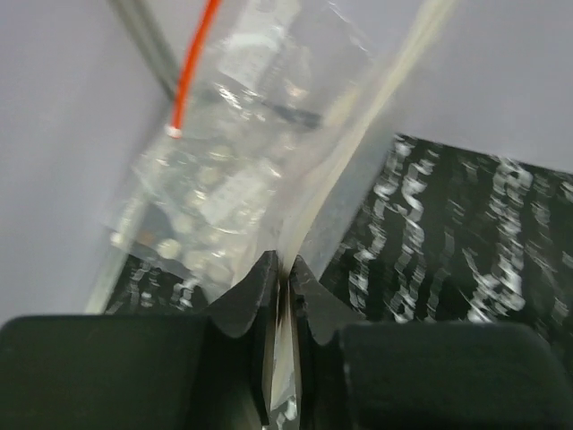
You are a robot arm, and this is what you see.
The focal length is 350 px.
[request] The zip-top bag at (201, 216) — left of the gripper or not?
[reply] yes
[request] Distance of the zip-top bag at (201, 216) from the lens? Report lengths in mm. Tell me briefly.
[reply] That's 493 millimetres.
